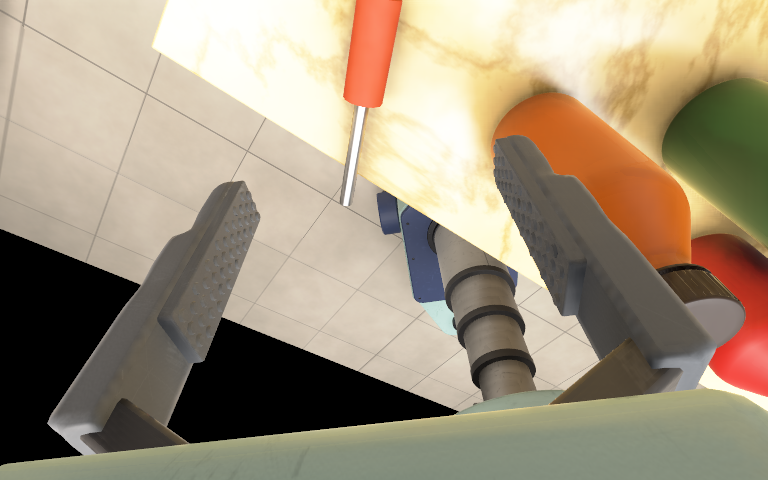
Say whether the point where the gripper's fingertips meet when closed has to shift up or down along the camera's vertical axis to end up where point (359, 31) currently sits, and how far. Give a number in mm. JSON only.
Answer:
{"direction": "up", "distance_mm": 100}

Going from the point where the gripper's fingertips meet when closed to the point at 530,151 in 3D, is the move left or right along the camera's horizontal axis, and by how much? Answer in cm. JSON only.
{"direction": "right", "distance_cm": 4.6}

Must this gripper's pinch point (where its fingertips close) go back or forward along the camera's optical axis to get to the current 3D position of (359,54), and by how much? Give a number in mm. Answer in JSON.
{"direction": "forward", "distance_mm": 103}

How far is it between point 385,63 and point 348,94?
0.03 metres

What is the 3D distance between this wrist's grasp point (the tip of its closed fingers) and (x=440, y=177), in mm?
189

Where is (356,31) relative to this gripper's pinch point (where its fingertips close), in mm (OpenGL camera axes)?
(-12, 101, -99)

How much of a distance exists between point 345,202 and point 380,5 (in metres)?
0.13

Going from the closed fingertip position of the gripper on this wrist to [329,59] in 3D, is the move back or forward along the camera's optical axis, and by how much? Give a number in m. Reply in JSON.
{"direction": "forward", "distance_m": 0.127}

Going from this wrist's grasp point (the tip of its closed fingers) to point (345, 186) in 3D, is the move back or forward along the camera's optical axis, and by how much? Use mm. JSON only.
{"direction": "forward", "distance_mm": 164}

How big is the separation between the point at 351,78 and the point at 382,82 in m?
0.02

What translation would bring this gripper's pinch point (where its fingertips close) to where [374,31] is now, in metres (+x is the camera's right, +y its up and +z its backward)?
(-0.001, 0.098, -0.094)

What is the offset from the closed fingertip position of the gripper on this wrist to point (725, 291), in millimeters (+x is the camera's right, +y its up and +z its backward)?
(129, -38, -13)

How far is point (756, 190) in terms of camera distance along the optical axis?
222mm

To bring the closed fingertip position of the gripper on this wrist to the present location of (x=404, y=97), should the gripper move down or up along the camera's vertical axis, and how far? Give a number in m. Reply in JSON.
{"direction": "up", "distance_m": 0.078}

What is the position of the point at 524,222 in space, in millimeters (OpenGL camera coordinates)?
(36, 5, -104)

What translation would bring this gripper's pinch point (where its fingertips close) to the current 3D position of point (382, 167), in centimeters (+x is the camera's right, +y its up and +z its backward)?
(0.3, 3.6, -17.4)

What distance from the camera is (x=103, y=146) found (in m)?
1.21

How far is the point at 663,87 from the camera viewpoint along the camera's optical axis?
276mm

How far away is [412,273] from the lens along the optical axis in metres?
1.23

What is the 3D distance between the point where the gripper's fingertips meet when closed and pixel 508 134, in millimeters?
165
